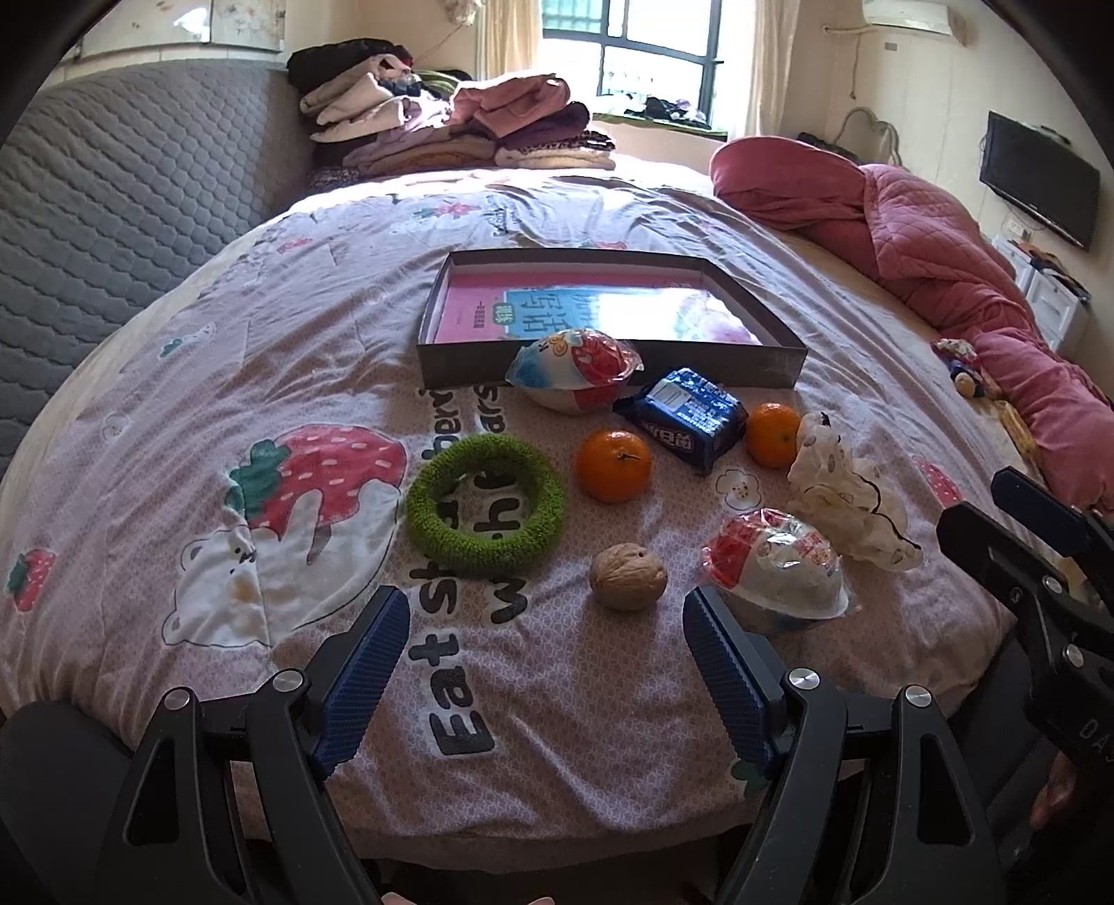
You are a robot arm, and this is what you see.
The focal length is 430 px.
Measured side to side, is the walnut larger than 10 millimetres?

Yes

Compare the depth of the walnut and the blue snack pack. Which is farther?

Looks like the blue snack pack.

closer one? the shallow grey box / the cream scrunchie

The cream scrunchie, by the look of it.

